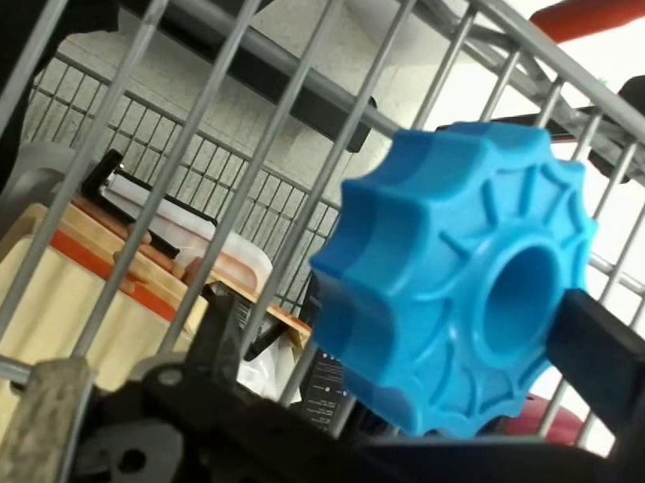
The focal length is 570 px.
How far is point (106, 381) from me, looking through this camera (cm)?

10.3cm

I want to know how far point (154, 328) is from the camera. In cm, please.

35.2cm

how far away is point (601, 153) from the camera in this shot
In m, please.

0.224m

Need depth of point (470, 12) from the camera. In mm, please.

171mm

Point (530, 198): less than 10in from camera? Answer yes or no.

yes

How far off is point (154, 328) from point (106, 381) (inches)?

10.2in

